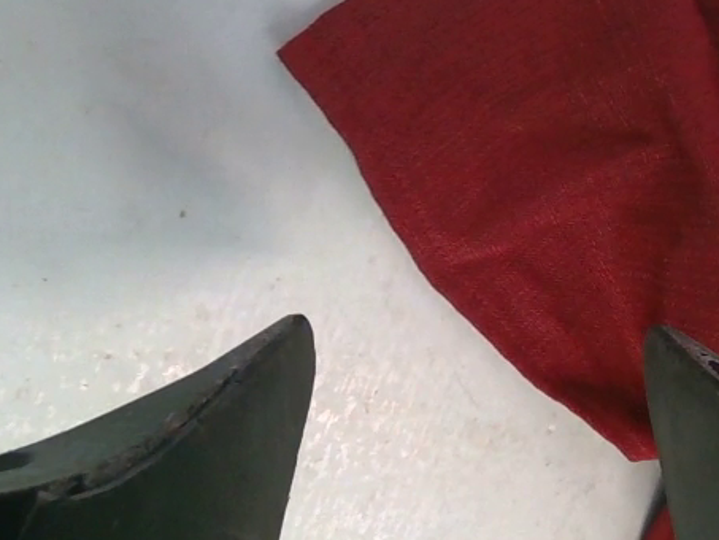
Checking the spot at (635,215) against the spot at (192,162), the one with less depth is the spot at (192,162).
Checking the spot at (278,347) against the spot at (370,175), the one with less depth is the spot at (278,347).
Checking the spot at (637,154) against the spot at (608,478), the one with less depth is the spot at (637,154).
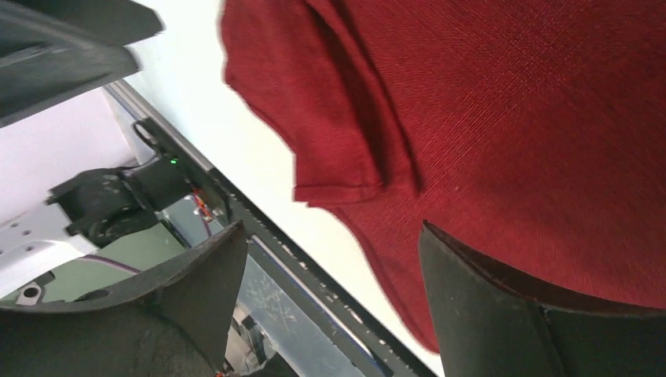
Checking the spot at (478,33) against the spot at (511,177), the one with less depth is the spot at (478,33).
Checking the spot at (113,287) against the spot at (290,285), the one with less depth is the spot at (113,287).
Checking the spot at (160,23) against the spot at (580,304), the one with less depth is the spot at (580,304).
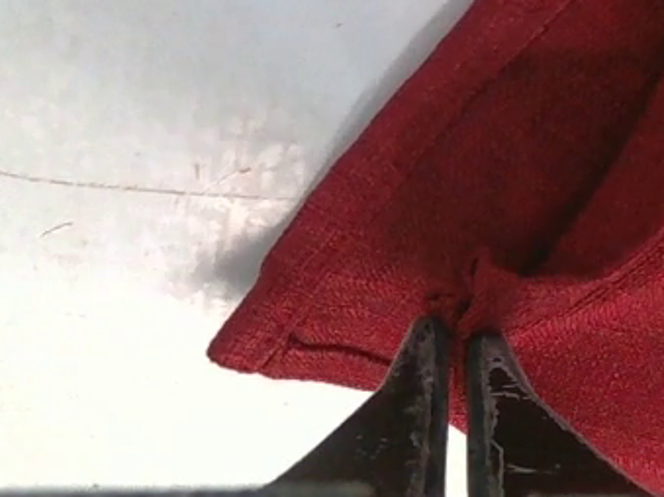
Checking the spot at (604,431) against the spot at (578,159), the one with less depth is the spot at (578,159).
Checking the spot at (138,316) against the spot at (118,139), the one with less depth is the spot at (118,139).
